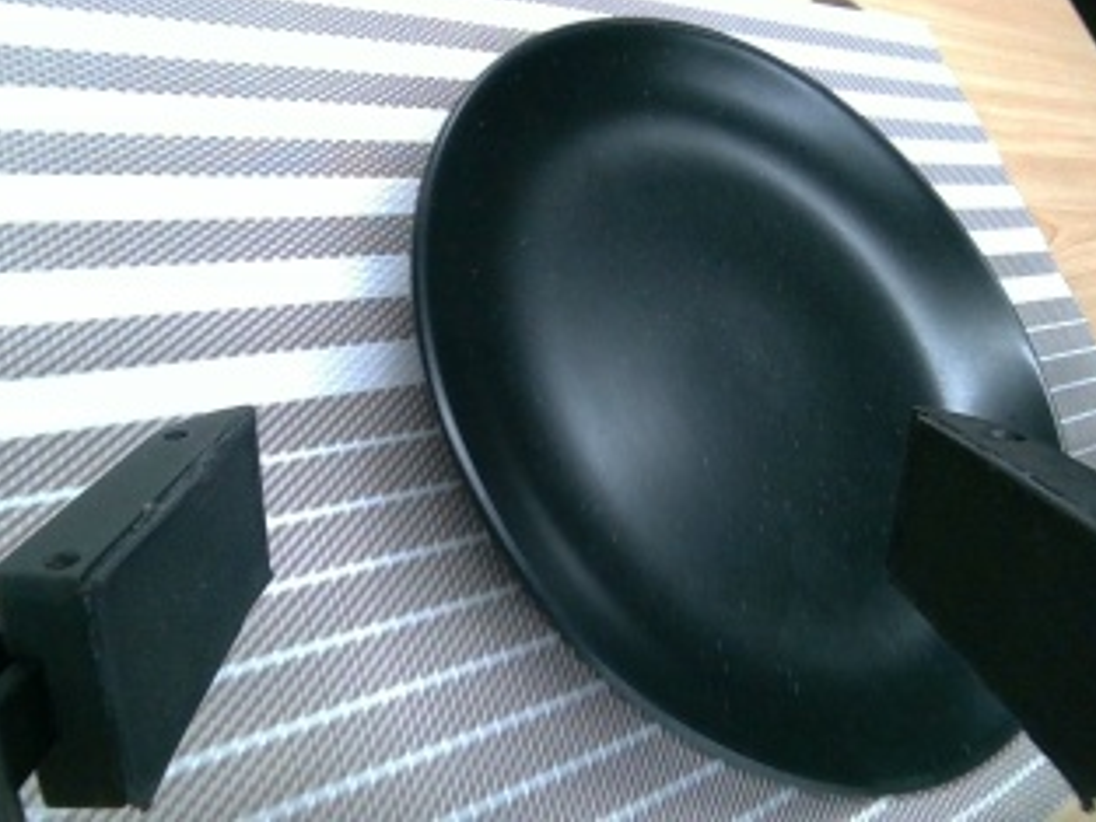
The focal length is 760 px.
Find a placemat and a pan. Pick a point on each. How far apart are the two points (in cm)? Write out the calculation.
Placemat: pixel (96, 166), depth ≈ 15.8 cm
Pan: pixel (709, 288), depth ≈ 21.7 cm
Gap in the image plane ≈ 14.5 cm
Depth gap = 21.7 - 15.8 = 5.9 cm
Straight-line distance = √(gap in the image plane² + depth gap²) = √(14.5² + 5.9²) = 15.7 cm
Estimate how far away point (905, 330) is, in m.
0.246
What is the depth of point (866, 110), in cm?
30.9
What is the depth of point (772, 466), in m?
0.204
